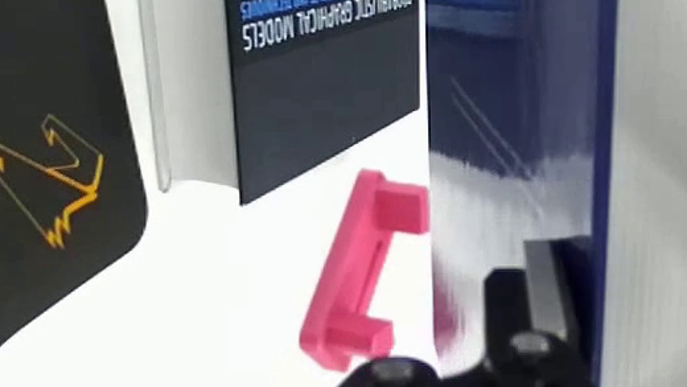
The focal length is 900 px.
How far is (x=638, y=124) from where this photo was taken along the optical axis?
13.3 cm

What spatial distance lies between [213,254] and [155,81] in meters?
0.11

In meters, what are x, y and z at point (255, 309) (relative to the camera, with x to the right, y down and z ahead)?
(-0.048, 0.067, 0.536)

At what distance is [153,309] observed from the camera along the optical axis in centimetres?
45.5

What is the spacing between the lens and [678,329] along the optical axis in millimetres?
145

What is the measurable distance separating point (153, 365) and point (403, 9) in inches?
9.89

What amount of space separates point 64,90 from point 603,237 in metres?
0.29

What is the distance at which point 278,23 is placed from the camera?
1.422 ft

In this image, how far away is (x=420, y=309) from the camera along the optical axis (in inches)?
29.71

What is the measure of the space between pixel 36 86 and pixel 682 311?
291 mm

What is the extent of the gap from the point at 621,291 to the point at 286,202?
41.6 centimetres

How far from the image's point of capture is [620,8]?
127 mm

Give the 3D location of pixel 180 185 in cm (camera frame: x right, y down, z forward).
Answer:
(-7.7, -0.4, 46.0)

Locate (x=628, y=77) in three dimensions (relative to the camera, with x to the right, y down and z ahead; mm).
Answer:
(43, -17, 131)

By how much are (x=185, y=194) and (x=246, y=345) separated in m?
0.11

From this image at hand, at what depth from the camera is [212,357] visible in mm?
505

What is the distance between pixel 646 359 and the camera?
0.481 feet

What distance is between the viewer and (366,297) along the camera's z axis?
635mm
